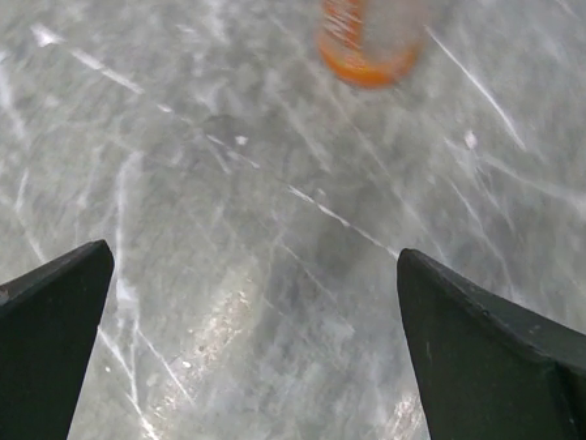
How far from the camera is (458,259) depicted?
12.14 inches

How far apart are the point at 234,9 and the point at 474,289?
0.281 m

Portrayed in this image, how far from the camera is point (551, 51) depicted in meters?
0.319

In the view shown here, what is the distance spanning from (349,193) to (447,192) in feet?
0.194

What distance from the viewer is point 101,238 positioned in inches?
12.77

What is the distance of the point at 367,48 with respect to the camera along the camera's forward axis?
10.64 inches

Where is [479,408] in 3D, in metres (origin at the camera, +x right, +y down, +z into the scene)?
(0.037, 0.037, 0.105)

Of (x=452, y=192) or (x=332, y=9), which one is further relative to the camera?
(x=452, y=192)

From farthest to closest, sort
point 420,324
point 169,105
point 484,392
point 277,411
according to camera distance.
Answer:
point 169,105 > point 277,411 > point 420,324 > point 484,392

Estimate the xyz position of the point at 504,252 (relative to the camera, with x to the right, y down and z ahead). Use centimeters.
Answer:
(12.5, 1.9, 30.7)

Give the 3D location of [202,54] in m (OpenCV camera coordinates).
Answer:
(-0.060, -0.111, 0.336)

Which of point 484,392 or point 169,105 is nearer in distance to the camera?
point 484,392

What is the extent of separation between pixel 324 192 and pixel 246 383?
0.124 metres

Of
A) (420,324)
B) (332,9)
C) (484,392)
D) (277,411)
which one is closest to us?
(484,392)

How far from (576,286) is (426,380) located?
0.211m

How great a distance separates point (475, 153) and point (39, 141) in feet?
0.933

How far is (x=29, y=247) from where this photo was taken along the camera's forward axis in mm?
328

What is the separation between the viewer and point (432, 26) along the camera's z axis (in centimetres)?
32.7

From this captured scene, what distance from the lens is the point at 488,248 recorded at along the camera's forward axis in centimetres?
30.8

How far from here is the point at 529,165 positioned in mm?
312

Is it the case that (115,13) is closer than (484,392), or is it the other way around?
(484,392)

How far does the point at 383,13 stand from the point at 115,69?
0.631 ft

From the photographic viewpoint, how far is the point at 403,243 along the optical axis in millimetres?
312
